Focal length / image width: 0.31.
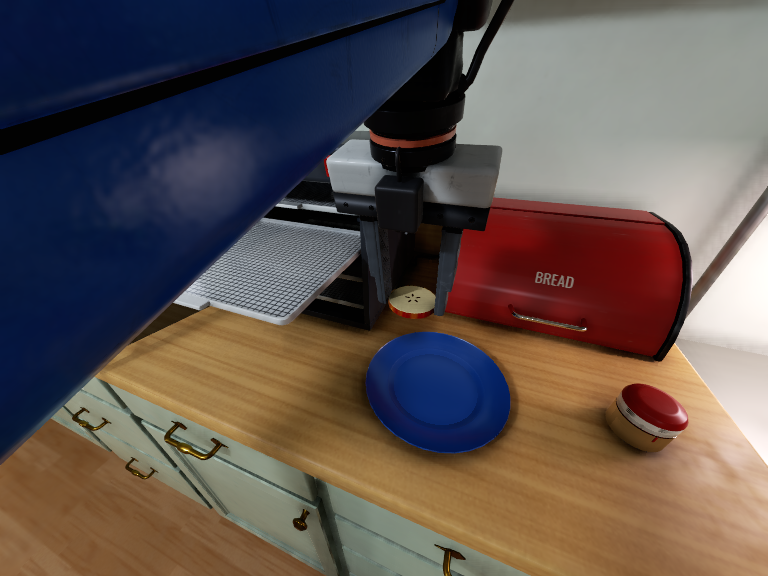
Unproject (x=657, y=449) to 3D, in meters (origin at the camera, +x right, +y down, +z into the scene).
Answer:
(0.333, 0.197, 0.327)

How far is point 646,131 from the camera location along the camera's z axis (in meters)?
0.529

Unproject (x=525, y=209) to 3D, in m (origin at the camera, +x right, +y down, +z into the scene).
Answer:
(0.300, -0.166, 0.570)

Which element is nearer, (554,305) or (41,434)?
(554,305)

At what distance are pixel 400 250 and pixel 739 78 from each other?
648 mm

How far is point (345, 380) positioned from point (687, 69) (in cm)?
79.7

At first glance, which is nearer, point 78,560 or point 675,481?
point 675,481

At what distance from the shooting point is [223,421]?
0.367m

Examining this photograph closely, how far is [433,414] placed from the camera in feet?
1.215

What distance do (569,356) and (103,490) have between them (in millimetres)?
1712

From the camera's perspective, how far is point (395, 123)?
0.165 m

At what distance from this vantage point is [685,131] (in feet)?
1.678

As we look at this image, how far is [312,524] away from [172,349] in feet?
1.442

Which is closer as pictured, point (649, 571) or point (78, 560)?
point (649, 571)

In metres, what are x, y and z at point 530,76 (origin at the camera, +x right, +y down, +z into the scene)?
(0.298, -0.430, 0.547)

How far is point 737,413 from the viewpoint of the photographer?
502mm

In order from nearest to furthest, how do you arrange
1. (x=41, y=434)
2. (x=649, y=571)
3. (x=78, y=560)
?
1. (x=649, y=571)
2. (x=78, y=560)
3. (x=41, y=434)

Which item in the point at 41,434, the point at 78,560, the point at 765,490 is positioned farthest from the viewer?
the point at 41,434

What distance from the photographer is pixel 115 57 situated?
1.4cm

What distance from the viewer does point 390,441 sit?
0.344 m

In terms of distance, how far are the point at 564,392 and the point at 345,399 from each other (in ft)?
1.080

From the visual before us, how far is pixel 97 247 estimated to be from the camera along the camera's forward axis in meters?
0.015
